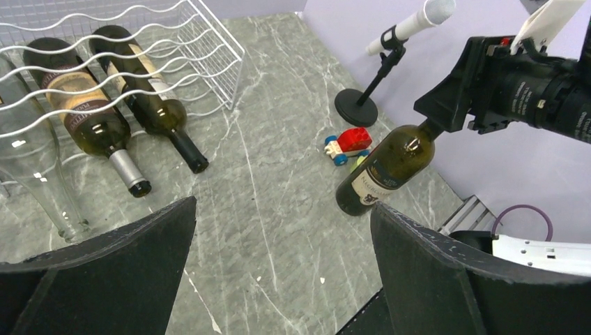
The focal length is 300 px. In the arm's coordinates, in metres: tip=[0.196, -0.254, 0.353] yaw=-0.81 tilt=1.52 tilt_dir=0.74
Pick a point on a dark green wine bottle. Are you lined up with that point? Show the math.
Dark green wine bottle: at (387, 167)
Where the gripper would land if lowered vertically: (198, 318)
Error right in the picture ≈ 0.221 m
Error up in the picture ≈ 0.198 m
Picture right, in the arm's axes = (cos(yaw), sin(yaw)) = (cos(-0.81), sin(-0.81)) = (0.689, -0.724)
Picture up, in the arm's axes = (-sin(yaw), cos(yaw)) = (0.724, 0.689)
Move = error right · picture right + error up · picture up = 0.221 · (0.689, -0.724) + 0.198 · (0.724, 0.689) = (0.296, -0.024) m
Goal = tip + move = (0.196, -0.254) + (0.296, -0.024) = (0.492, -0.278) m
Length of the move = √(0.296² + (-0.024)²) = 0.297 m
Lined up (within 0.02 m)? 0.297 ≥ 0.02, so no
